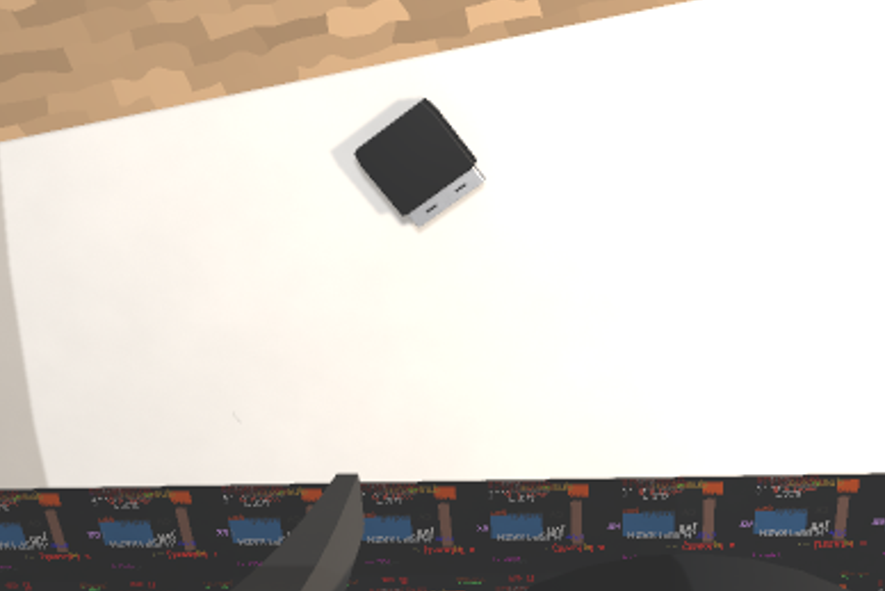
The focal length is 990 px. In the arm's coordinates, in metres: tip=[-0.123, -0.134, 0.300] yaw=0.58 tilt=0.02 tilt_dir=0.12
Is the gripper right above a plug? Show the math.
Plug: at (420, 163)
Where the gripper would land: (612, 153)
Gap right in the picture ≈ -0.075 m
Gap up in the picture ≈ -0.002 m
Picture right, in the arm's axes = (cos(yaw), sin(yaw)) = (cos(0.58), sin(0.58)) = (0.836, 0.548)
Picture up, in the arm's axes = (-sin(yaw), cos(yaw)) = (-0.548, 0.836)
Move = gap right × picture right + gap up × picture up = -0.075 × (0.836, 0.548) + (-0.002) × (-0.548, 0.836) = (-0.062, -0.043) m
Goal = tip + move = (-0.123, -0.134) + (-0.062, -0.043) = (-0.185, -0.177) m
Distance to move = √((-0.062)² + (-0.043)²) = 0.075 m
Lined up (within 0.02 m)? 0.075 ≥ 0.02, so no
